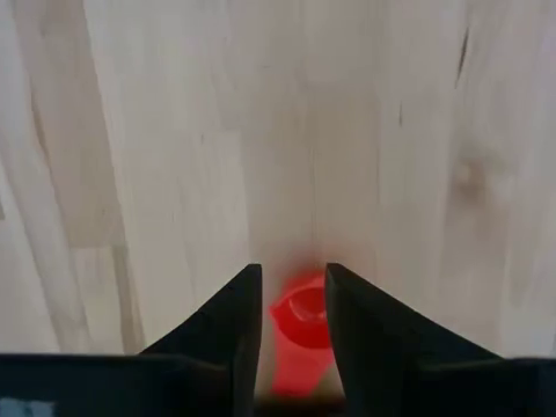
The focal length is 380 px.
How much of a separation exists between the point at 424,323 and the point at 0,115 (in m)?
0.297

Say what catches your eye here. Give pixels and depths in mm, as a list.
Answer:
- pink cup (301, 330): 275 mm

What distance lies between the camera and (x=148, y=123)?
0.251 metres

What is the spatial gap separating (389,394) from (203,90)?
22.2 centimetres

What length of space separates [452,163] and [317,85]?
0.105 metres

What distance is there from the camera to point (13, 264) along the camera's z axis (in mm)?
279

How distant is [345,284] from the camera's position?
0.091 meters

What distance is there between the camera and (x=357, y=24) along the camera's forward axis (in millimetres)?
235

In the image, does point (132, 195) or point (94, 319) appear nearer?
point (132, 195)

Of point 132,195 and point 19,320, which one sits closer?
point 132,195

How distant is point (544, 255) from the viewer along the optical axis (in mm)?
276

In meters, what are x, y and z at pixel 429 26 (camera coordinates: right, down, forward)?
(0.093, -0.112, 0.236)

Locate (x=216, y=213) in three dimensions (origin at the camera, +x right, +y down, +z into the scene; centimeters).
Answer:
(-4.5, 0.4, 26.7)

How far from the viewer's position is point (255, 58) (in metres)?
0.240

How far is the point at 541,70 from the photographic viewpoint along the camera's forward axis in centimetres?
24.3

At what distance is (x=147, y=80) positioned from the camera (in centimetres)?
24.3

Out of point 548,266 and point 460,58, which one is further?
point 548,266

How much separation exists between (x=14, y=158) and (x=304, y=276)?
22.7cm
